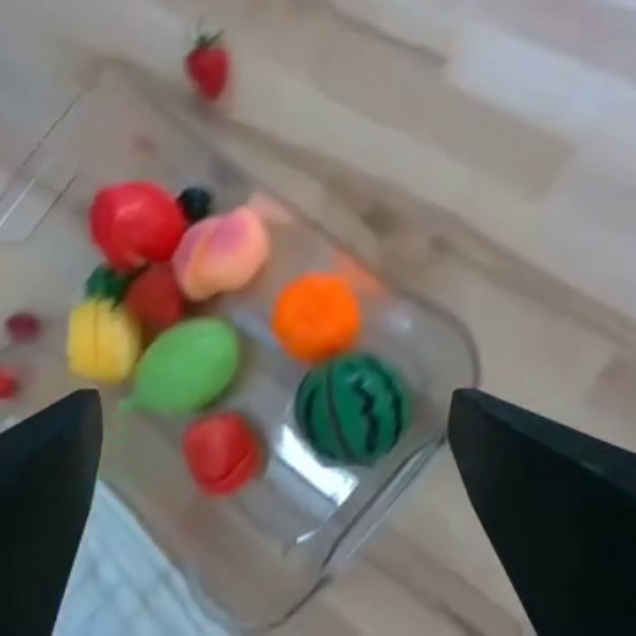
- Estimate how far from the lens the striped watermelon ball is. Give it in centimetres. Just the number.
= 29.0
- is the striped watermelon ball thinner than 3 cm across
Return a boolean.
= false
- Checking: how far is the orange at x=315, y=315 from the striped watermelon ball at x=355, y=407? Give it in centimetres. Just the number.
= 6.0
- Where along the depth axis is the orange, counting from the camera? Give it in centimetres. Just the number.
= 32.4
